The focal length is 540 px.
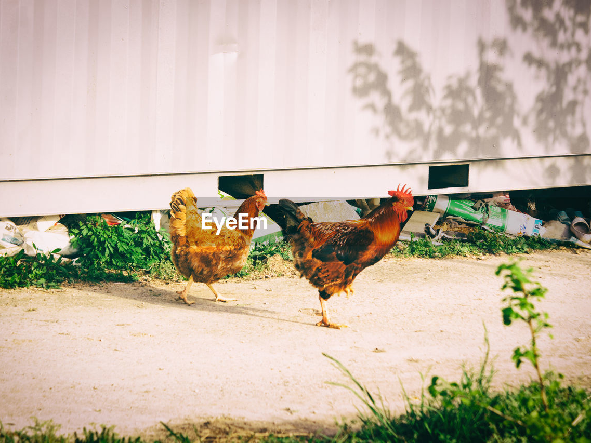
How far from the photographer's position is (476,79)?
7.13 metres

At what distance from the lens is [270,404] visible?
3.10m

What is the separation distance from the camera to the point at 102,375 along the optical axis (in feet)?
11.3

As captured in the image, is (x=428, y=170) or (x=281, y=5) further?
(x=428, y=170)

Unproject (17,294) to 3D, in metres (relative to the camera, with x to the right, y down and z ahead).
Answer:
(-2.52, 0.67, 4.90)

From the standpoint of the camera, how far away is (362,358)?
379 centimetres

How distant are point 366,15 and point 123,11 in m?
2.76

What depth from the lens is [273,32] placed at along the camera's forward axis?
19.9 feet

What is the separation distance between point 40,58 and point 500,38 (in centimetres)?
558

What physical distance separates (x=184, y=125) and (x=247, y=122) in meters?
0.71

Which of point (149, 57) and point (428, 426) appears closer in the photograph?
point (428, 426)

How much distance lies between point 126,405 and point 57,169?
10.9 ft

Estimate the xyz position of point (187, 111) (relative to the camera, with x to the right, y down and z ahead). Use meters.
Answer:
(-1.17, -1.20, 5.91)

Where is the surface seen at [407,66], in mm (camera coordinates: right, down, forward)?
(1390, -1925, 6765)

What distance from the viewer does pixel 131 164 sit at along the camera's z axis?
5.82 m

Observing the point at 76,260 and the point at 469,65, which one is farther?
the point at 469,65

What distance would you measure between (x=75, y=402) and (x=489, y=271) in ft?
15.2

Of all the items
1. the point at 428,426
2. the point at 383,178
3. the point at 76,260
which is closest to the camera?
the point at 428,426

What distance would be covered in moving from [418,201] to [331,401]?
4.80 m

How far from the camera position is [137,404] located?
306 cm

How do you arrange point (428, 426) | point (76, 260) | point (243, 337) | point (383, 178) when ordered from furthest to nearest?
point (383, 178), point (76, 260), point (243, 337), point (428, 426)

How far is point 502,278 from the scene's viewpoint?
609 cm

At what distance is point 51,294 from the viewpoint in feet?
16.4
